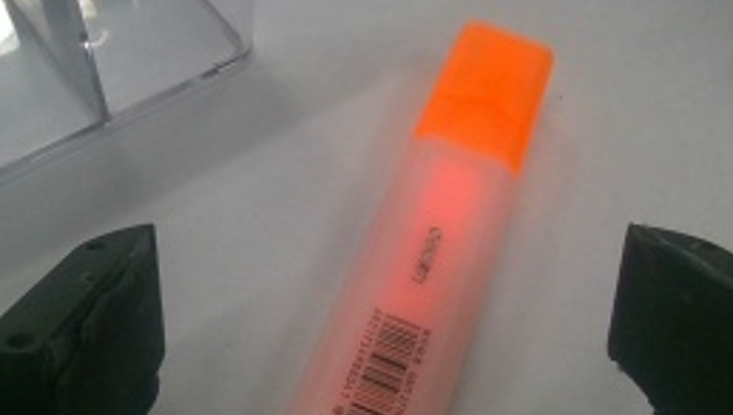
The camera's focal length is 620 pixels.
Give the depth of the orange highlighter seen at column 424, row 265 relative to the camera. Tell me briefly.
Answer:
Depth: 11.4 cm.
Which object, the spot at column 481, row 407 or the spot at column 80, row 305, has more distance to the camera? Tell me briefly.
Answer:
Farther: the spot at column 481, row 407
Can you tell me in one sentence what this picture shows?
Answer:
An orange-capped highlighter lies on a pale surface between two dark gripper fingers, with part of a clear plastic container at the upper left.
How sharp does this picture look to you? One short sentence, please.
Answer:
It looks rather soft and slightly blurry.
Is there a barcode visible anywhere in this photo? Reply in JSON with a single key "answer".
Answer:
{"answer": "yes"}
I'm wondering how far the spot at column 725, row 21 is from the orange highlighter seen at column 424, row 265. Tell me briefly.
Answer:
Just about 14.4 cm.
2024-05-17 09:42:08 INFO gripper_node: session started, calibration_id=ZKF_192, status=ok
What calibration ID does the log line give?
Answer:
ZKF_192
